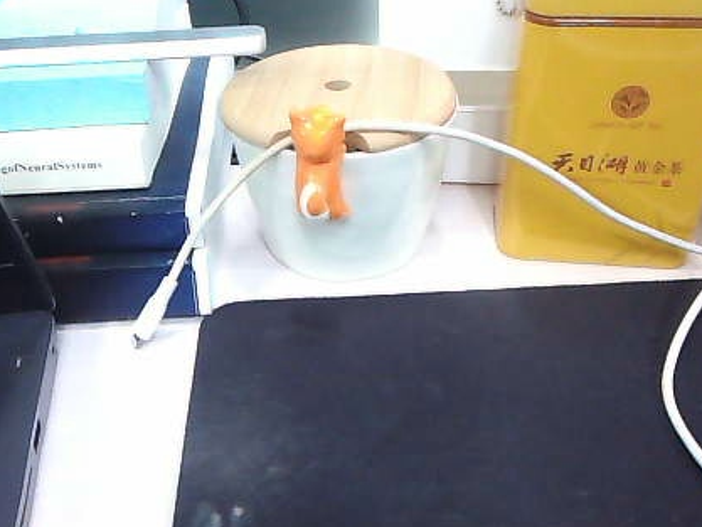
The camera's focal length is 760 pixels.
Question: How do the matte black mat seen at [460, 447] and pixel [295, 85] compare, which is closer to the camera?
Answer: The matte black mat seen at [460, 447]

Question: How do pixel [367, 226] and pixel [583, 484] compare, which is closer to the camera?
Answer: Pixel [583, 484]

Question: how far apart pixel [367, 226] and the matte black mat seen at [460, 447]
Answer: Approx. 102 millimeters

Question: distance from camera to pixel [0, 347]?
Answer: Approx. 297 millimeters

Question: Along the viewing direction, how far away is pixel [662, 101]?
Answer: Approx. 312 millimeters

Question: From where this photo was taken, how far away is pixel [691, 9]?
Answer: Approx. 290 millimeters

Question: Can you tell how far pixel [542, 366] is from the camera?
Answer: Approx. 306 millimeters

